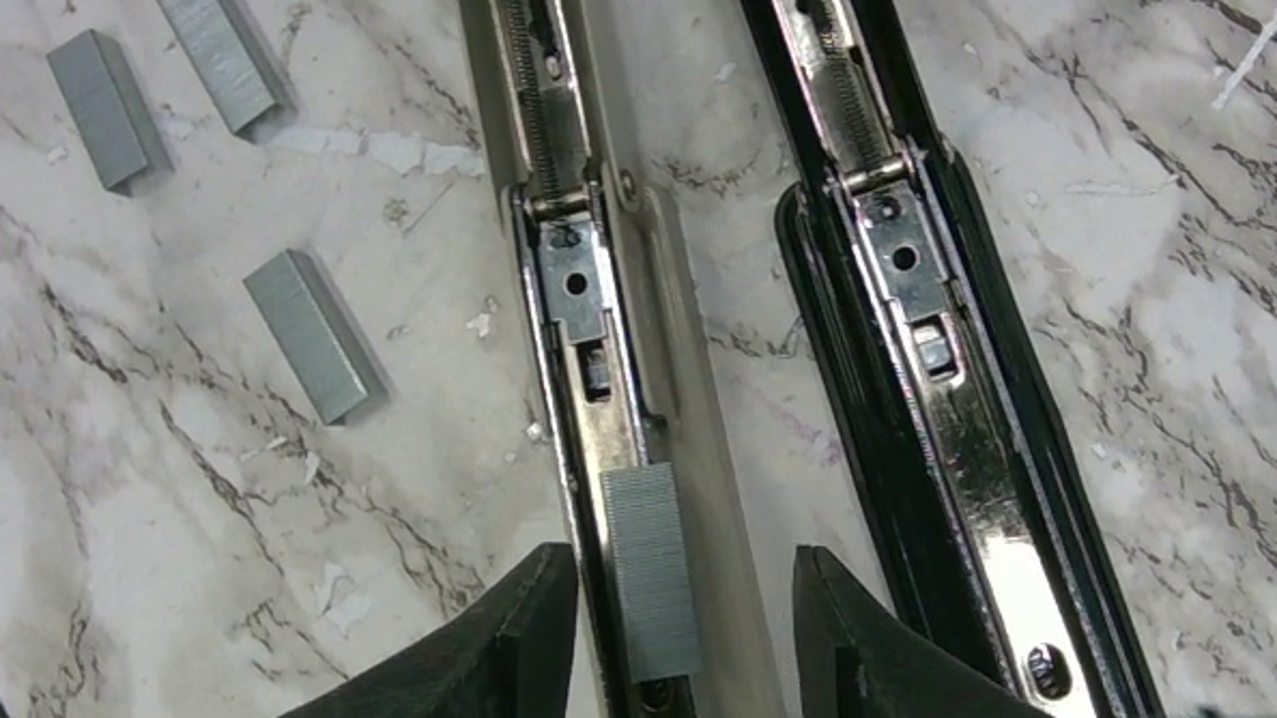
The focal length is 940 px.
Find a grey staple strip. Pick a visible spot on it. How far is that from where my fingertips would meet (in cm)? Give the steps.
Where the fingertips would meet: pixel (688, 564), depth: about 14.9 cm
Grey staple strip: pixel (637, 489), depth: about 15.8 cm
Ahead = object depth - fingertip depth = 15.8 - 14.9 = 0.9 cm
Right of the fingertips: about -0.9 cm
Down from the fingertips: about -1.2 cm
Straight-line distance = sqrt(ahead^2 + right^2 + down^2) = sqrt(0.9^2 + (-0.9)^2 + (-1.2)^2) = 1.7 cm
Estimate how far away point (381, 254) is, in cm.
19.8
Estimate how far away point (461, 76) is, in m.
0.194
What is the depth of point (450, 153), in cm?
19.5
